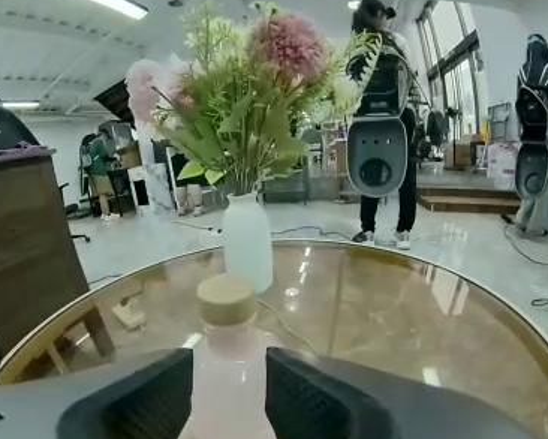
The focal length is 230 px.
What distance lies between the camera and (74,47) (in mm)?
1984

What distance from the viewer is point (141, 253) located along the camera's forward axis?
1.600 m

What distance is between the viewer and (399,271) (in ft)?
1.117

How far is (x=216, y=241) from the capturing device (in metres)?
1.721

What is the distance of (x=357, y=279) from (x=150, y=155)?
411.8 centimetres

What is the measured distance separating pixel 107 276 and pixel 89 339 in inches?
52.67

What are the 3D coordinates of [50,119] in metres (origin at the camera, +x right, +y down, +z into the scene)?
(-4.654, -2.319, 3.176)

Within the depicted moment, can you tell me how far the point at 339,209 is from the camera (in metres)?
2.483

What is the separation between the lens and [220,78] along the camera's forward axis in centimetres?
18.9

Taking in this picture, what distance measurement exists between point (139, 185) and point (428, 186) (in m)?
3.896

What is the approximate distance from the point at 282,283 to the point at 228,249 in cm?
14.7

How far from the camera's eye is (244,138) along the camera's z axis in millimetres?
217

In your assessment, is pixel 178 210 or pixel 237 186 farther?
pixel 178 210

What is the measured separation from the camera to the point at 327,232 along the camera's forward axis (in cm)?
177.8

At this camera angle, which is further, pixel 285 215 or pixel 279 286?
pixel 285 215

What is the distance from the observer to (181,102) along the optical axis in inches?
7.98

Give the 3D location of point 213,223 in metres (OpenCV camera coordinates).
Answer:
(-0.627, 0.043, 2.273)

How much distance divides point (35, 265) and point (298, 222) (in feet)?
6.252

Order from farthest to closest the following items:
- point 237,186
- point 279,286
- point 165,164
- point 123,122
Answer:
point 123,122 → point 165,164 → point 279,286 → point 237,186

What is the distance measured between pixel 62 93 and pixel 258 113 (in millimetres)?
5097

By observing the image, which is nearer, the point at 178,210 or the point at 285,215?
the point at 285,215

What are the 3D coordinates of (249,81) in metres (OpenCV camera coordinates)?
(-0.018, -0.124, 0.186)

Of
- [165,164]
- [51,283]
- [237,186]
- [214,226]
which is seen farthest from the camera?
[165,164]
